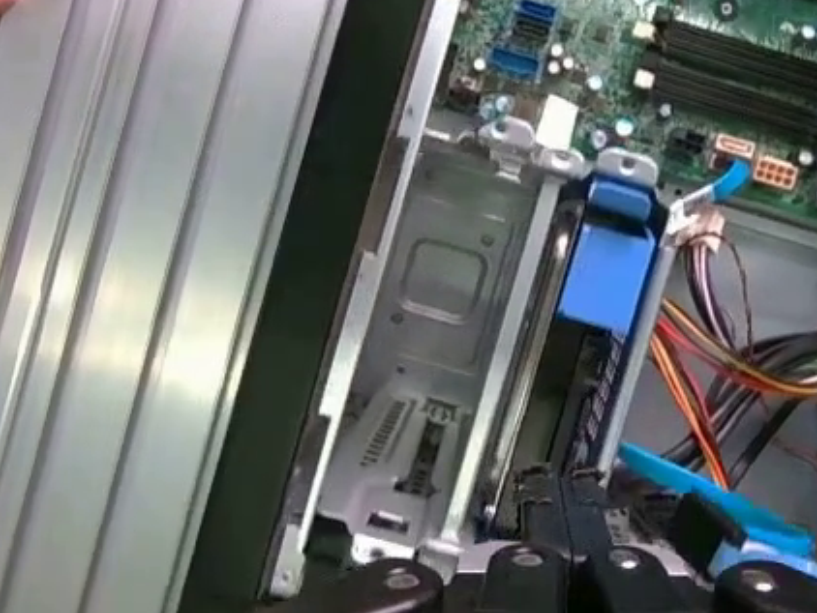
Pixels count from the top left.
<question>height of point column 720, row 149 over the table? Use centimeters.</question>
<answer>Roughly 2.1 centimetres.</answer>
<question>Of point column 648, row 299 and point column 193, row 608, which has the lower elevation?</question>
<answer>Point column 648, row 299.</answer>
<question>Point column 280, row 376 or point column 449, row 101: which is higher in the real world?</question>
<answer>Point column 280, row 376.</answer>
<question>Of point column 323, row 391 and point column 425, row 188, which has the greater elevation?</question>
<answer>Point column 323, row 391.</answer>
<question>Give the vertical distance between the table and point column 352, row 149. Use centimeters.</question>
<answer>Roughly 17.0 centimetres.</answer>
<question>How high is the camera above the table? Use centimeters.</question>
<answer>Roughly 36.3 centimetres.</answer>
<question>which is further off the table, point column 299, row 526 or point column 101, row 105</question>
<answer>Point column 299, row 526.</answer>
